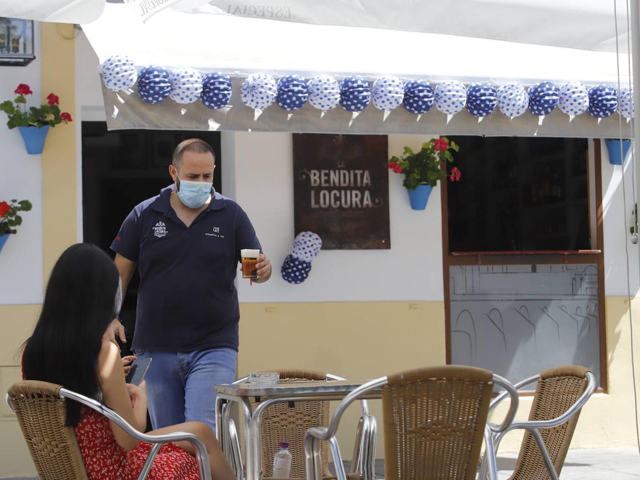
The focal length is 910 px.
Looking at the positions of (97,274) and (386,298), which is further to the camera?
(386,298)

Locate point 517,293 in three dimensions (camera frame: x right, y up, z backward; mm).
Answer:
(1686, -459, -7808)

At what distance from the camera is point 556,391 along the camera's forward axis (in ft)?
13.5

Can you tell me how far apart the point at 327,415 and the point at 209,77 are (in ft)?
8.16

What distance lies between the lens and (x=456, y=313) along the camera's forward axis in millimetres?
7668

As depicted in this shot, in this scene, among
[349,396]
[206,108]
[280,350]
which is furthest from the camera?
[280,350]

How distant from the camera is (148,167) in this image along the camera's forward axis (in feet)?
26.6

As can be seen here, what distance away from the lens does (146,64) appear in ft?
19.4

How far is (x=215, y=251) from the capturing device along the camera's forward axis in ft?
15.7

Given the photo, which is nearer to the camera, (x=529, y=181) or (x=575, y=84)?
(x=575, y=84)

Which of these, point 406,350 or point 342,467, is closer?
point 342,467

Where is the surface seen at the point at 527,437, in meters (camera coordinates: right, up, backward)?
(0.92, -0.88, -4.05)

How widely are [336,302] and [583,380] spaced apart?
141 inches

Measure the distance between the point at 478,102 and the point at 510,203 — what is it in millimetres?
1678

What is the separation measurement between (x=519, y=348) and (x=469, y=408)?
4.70 meters

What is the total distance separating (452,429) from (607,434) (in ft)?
16.4

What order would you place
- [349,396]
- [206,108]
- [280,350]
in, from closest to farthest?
[349,396] < [206,108] < [280,350]

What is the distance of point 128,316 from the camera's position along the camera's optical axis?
26.6ft

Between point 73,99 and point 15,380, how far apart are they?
85.8 inches

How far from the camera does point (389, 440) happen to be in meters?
3.25

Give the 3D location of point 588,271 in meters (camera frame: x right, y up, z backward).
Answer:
(2.33, -0.28, -7.93)

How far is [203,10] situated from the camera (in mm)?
5175

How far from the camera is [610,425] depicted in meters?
7.78
